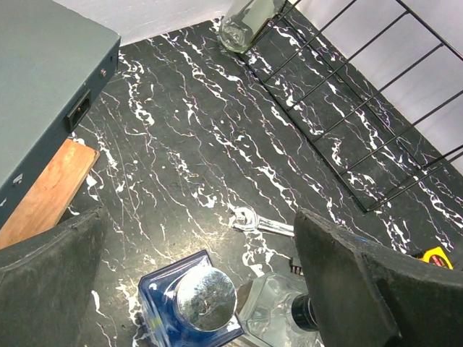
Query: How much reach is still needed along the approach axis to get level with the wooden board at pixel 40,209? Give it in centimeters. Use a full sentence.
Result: The gripper's remaining advance to be level with the wooden board at pixel 40,209 is 17.7 centimeters.
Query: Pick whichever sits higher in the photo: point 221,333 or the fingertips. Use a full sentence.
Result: In the photo, the fingertips appear higher than point 221,333.
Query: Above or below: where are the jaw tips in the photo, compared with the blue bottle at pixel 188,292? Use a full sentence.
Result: The jaw tips appear above the blue bottle at pixel 188,292 in the photo.
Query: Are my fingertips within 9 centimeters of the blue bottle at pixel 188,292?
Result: yes
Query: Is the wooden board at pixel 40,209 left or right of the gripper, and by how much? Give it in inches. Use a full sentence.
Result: The sideways correction needed to align the end effector with the wooden board at pixel 40,209 is 9.5 inches left.
